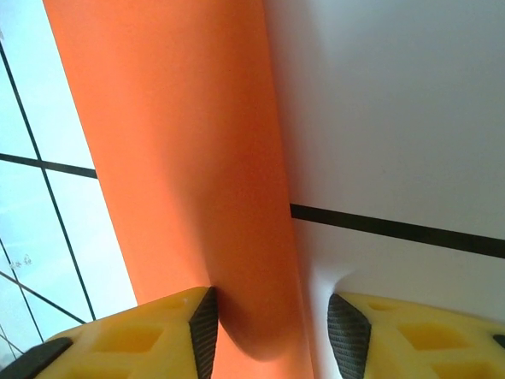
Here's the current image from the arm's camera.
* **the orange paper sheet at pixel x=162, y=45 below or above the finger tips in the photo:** Above.
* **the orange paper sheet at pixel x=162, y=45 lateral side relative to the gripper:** Left.
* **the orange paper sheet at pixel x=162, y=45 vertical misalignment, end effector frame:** Up 6.5 centimeters.
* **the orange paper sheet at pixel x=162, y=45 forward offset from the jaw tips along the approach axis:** 1.5 centimeters.
